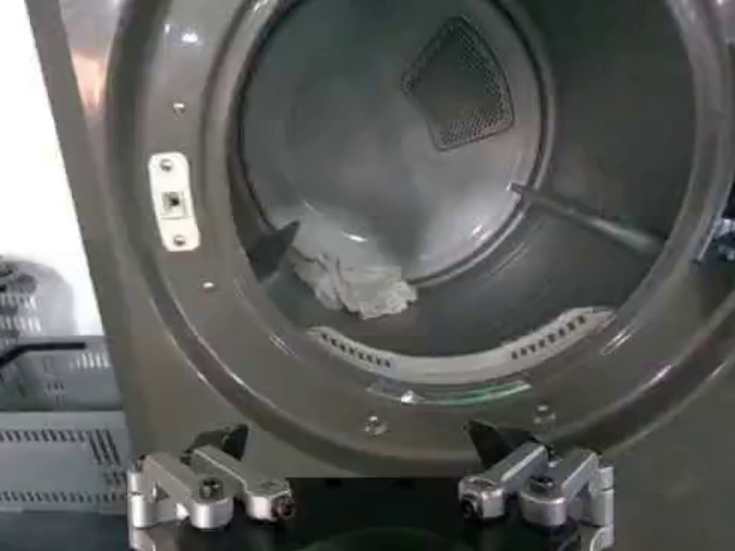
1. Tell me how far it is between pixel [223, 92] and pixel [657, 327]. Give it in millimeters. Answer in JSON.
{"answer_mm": 201}
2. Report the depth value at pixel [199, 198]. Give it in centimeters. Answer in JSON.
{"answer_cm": 18.9}
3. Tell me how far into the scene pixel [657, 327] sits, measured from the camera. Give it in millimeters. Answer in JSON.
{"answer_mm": 217}
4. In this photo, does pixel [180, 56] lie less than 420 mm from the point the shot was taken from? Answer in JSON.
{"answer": true}
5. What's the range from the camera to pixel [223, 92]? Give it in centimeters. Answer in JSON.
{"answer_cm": 18.0}
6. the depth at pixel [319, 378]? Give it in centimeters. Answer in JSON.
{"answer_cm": 21.4}
